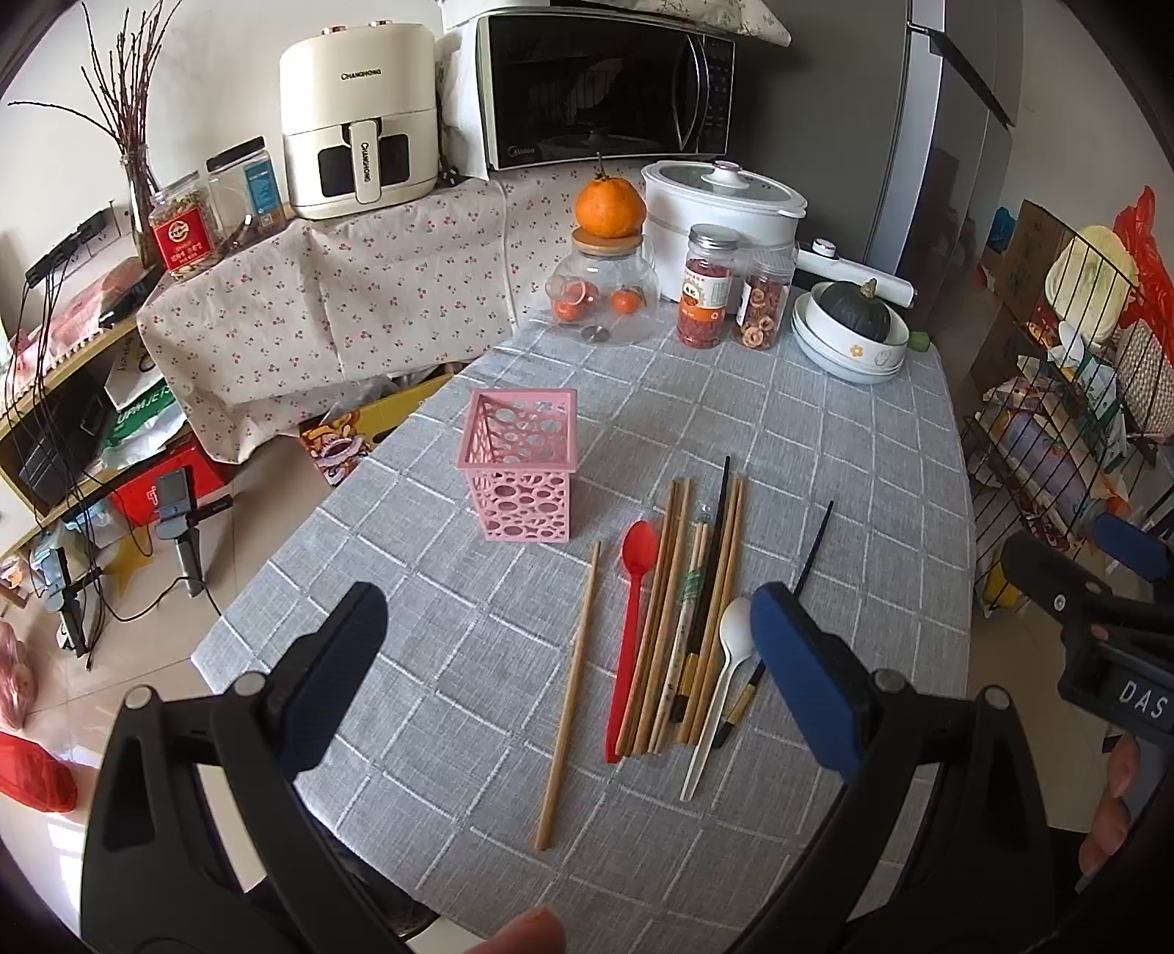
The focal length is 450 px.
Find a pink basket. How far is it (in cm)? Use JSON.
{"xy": [523, 492], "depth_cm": 30.9}
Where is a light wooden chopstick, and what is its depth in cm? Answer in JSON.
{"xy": [658, 667], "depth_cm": 28.6}
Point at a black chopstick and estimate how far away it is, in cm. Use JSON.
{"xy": [748, 690], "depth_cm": 27.0}
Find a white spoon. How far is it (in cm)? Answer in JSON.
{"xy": [735, 621], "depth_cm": 30.1}
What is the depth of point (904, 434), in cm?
43.7
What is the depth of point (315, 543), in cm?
35.5
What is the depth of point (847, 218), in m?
0.650
